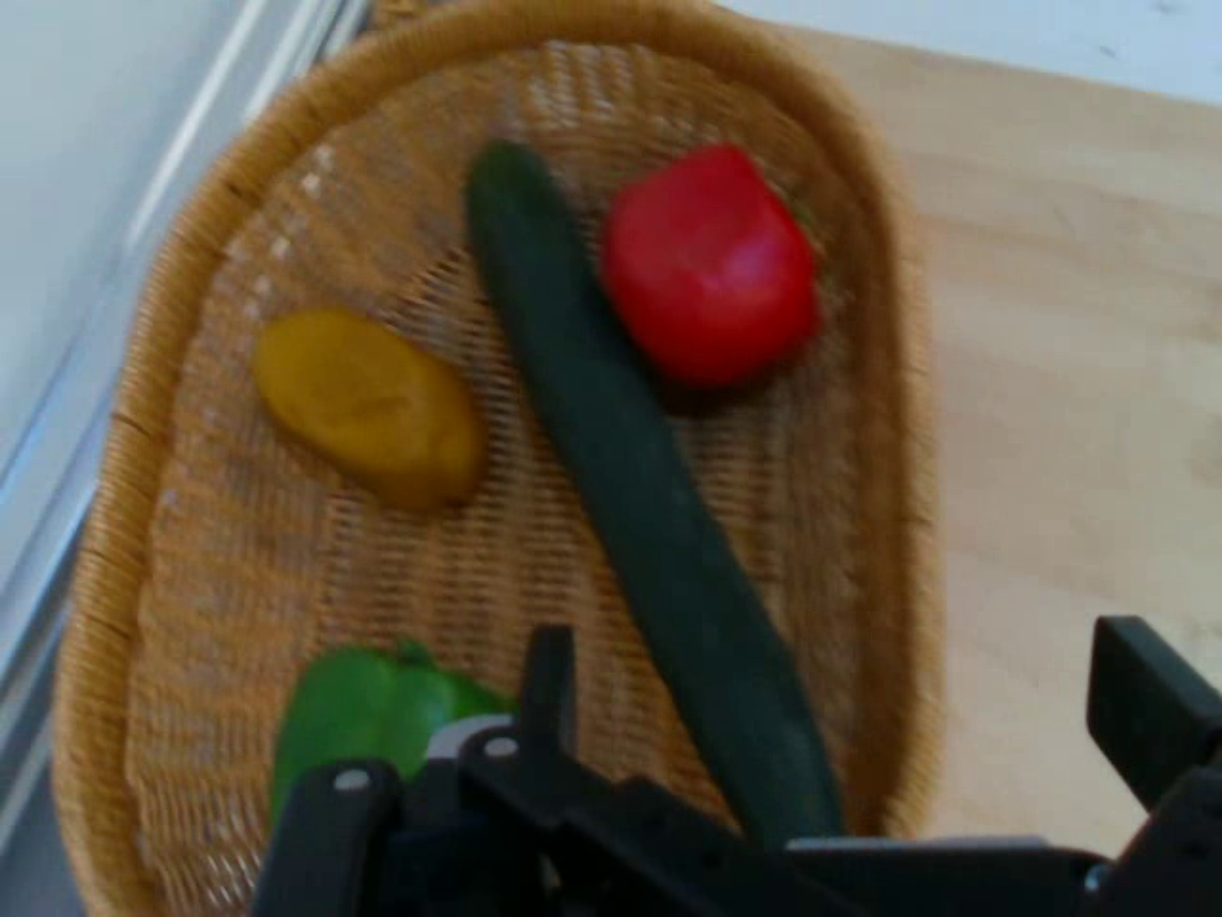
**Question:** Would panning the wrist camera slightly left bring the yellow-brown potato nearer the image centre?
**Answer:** yes

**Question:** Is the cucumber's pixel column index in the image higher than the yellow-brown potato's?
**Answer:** yes

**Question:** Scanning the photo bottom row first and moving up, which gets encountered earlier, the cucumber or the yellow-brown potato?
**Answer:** the cucumber

